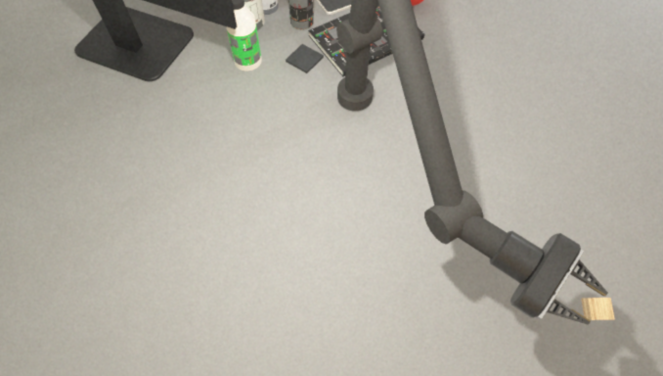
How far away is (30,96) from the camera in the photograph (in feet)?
3.205

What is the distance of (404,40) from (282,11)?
21.62 inches

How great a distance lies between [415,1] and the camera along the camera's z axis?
3.530 feet

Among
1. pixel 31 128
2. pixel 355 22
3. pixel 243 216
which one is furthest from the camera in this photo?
pixel 31 128

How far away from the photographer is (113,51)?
102.6 centimetres

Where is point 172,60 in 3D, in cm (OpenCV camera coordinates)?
(-33.8, -27.2, 101.6)

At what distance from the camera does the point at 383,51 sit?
101.9 cm

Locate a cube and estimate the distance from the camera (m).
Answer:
(597,308), 0.618 m

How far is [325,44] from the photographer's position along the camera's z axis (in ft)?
3.375

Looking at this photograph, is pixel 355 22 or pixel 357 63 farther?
pixel 357 63

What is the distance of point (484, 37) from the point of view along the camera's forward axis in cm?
105.9

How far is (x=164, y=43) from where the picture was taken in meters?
1.037

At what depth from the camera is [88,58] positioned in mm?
1017

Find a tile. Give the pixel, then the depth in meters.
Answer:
[304,58], 1.020 meters

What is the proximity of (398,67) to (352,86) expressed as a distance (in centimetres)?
26.5

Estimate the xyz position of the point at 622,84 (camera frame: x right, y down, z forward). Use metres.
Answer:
(0.588, -0.209, 0.993)

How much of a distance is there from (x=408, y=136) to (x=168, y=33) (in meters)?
0.574

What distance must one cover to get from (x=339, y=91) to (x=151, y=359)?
56.9 centimetres
